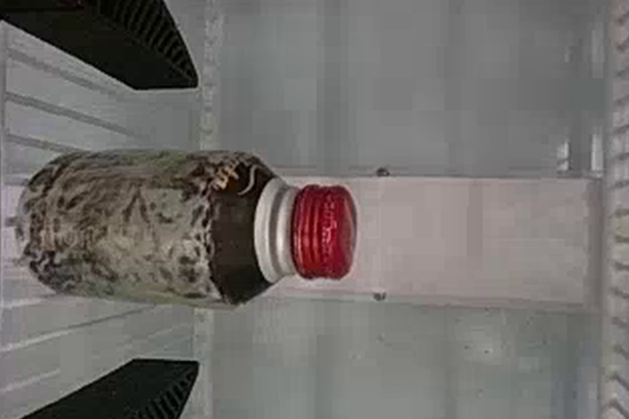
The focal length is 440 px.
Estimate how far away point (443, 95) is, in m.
0.311
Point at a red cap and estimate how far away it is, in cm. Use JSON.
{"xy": [325, 209], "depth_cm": 16.0}
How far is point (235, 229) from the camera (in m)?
0.154
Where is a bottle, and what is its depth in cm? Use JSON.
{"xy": [151, 227], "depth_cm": 15.5}
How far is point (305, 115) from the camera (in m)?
0.328
